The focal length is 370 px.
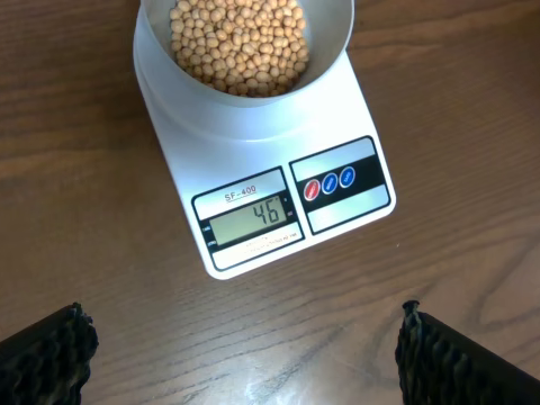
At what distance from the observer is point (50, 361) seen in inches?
2.98

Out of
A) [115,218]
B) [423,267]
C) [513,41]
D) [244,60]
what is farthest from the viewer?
[513,41]

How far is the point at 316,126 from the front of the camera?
10.50 inches

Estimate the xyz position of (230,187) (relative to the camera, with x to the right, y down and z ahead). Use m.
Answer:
(-0.028, -0.010, 0.251)

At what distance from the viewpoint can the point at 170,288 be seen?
25.7 cm

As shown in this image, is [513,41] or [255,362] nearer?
[255,362]

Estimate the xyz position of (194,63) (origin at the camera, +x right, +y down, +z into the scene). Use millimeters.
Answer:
(-47, -86, 223)

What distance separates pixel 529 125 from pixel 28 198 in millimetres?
411

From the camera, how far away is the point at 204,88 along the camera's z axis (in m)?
0.19

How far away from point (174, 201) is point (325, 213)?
0.360 feet

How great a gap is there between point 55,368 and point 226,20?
211 mm

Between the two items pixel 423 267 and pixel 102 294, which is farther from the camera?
pixel 423 267

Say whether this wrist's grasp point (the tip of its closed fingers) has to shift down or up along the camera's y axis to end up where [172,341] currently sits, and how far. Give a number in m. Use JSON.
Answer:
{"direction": "down", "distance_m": 0.064}

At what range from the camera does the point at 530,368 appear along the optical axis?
0.31 m

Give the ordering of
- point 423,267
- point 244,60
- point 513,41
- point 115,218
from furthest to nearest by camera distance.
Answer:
1. point 513,41
2. point 423,267
3. point 115,218
4. point 244,60

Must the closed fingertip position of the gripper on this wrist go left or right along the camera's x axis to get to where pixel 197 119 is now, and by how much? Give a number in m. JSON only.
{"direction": "left", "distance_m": 0.040}

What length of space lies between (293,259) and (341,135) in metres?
0.10

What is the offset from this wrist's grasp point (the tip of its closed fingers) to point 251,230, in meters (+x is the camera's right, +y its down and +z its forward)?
(-0.007, -0.015, 0.160)

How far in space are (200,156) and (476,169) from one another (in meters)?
0.23

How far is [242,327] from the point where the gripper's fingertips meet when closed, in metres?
0.18

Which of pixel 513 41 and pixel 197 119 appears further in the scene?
pixel 513 41

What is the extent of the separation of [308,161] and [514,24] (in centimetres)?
24.6

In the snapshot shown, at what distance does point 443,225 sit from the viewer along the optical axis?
0.31m

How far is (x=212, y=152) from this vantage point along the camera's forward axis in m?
0.25

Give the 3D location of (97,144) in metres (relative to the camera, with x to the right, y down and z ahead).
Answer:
(-0.124, -0.042, 0.254)

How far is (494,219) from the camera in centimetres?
31.7

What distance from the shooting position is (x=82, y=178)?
250mm
